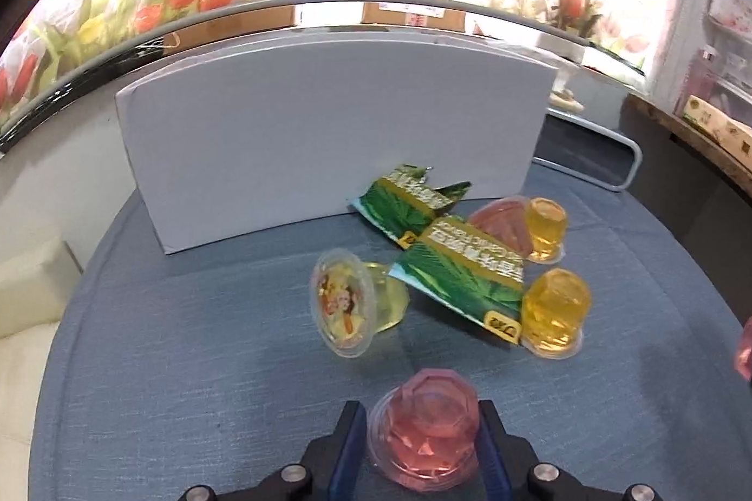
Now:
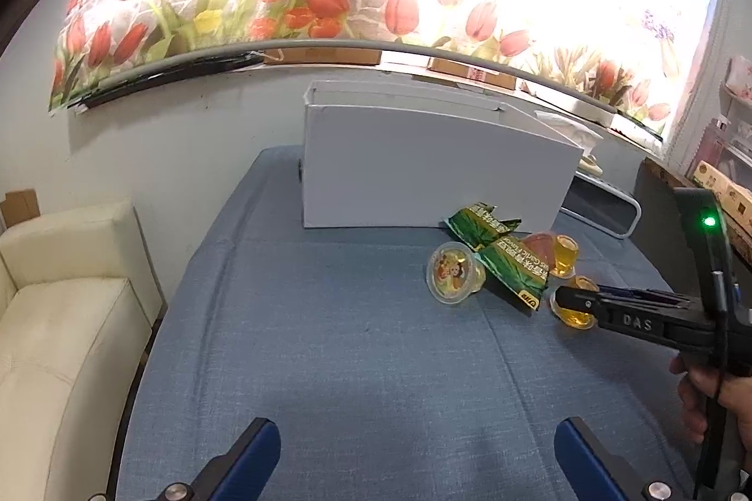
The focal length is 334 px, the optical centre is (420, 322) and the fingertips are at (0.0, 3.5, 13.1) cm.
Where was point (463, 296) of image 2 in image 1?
[365, 344]
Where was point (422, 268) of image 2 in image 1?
[308, 293]
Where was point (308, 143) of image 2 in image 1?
[130, 142]
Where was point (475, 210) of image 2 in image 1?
[395, 179]
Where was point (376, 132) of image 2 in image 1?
[217, 97]
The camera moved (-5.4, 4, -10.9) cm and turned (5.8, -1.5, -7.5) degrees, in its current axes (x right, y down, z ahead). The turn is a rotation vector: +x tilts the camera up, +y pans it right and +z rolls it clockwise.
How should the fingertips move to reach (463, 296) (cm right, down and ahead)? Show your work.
Match in image 1: (365, 344)
Lens distortion: small
With the camera's turn undone = (365, 344) rotated by (-5.8, 1.5, 7.5) degrees = (369, 371)
Shift in x = 369 - 463 = -94 px
Pixels from centre = 369 - 420 = -51 px
Depth = (focal length * move right - pixels from centre * move ahead) / shift = (334 * (-5.4) - (-51) * (-10.9)) / (-94) = (-1803.6 - 555.9) / (-94) = -2359.5 / (-94) = 25.1 cm
Right of the camera = (x - centre x) * depth / focal length = (463 - 420) * 25.1 / 334 = 3.2 cm
Down from the camera = (y - centre y) * depth / focal length = (296 - 322) * 25.1 / 334 = -2.0 cm
From the fingertips = (right, down, depth) - fingertips = (3.2, -2.0, 25.1) - (0.0, 3.5, 13.1) = (3.2, -5.5, 12.0) cm
Between the fingers? no
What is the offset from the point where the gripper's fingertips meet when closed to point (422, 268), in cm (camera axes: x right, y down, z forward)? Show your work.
Match in image 1: (308, 293)
Lens distortion: small
With the camera's turn undone = (308, 293) rotated by (-5.8, 1.5, 7.5) degrees = (321, 313)
Shift in x = 321 - 422 = -101 px
Pixels from centre = 321 - 420 = -99 px
Depth = (focal length * move right - pixels from centre * move ahead) / shift = (334 * (-5.4) - (-99) * (-10.9)) / (-101) = (-1803.6 - 1079.1) / (-101) = -2882.7 / (-101) = 28.5 cm
Right of the camera = (x - centre x) * depth / focal length = (422 - 420) * 28.5 / 334 = 0.2 cm
Down from the camera = (y - centre y) * depth / focal length = (268 - 322) * 28.5 / 334 = -4.6 cm
From the fingertips = (right, down, depth) - fingertips = (0.2, -4.6, 28.5) - (0.0, 3.5, 13.1) = (0.2, -8.1, 15.4) cm
Between the fingers? no
